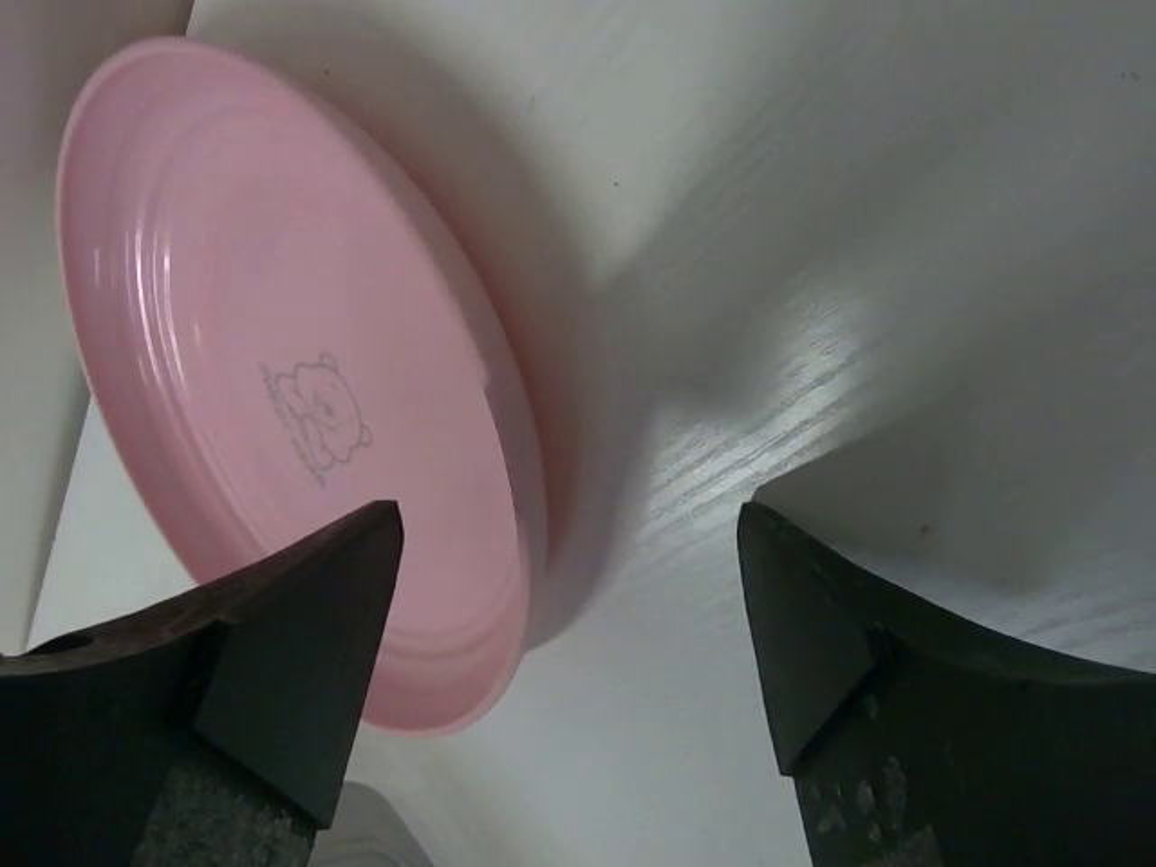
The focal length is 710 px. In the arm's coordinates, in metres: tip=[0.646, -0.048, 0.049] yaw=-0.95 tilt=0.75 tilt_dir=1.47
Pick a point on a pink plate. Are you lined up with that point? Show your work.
Pink plate: at (298, 360)
Where the gripper would land if lowered straight down: (613, 487)
Error right in the image ≈ -0.105 m
Error up in the image ≈ 0.013 m
Image right, in the arm's axes = (cos(yaw), sin(yaw)) = (cos(-0.95), sin(-0.95)) = (0.582, -0.813)
Image up, in the arm's axes = (-sin(yaw), cos(yaw)) = (0.813, 0.582)
Move = error right × image right + error up × image up = -0.105 × (0.582, -0.813) + 0.013 × (0.813, 0.582) = (-0.051, 0.093) m
Target = tip + move = (0.646, -0.048) + (-0.051, 0.093) = (0.595, 0.045) m
Length of the move = √((-0.051)² + 0.093²) = 0.106 m
Lined up (within 0.02 m)? 0.106 ≥ 0.02, so no
